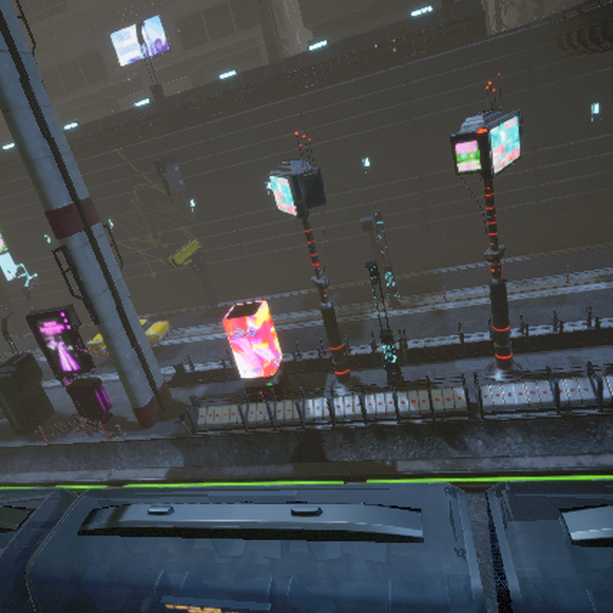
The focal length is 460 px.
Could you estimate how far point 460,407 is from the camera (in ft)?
54.9

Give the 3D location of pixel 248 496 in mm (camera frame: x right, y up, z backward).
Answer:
(-1205, -3800, -9234)

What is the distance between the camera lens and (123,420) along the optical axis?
21388 millimetres

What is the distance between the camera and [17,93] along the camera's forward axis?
15.1 metres

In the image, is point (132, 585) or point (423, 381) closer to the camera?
point (132, 585)

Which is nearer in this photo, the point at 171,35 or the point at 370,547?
the point at 370,547

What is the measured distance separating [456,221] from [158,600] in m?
25.1

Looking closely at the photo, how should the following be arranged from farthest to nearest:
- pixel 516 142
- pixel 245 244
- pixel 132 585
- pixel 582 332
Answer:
pixel 245 244
pixel 582 332
pixel 516 142
pixel 132 585

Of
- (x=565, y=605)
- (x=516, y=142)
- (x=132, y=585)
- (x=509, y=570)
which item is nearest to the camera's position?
(x=509, y=570)

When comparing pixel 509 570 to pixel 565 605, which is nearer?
pixel 509 570

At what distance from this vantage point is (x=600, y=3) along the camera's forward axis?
17.6 metres

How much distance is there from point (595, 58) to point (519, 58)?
11.3 ft

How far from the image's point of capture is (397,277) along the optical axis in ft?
97.3

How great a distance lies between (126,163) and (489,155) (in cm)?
2389

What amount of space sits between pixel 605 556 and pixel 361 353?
13.3 m

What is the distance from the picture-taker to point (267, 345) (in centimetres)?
2508

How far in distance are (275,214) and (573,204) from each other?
55.8ft

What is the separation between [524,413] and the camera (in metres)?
16.2

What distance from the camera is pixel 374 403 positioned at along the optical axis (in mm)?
17602

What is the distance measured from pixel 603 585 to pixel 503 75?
79.3 ft

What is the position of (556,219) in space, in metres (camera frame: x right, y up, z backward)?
(14.09, 4.99, -27.27)

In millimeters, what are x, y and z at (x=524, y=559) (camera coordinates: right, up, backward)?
(5737, -6704, -12878)

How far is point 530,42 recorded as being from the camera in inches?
930
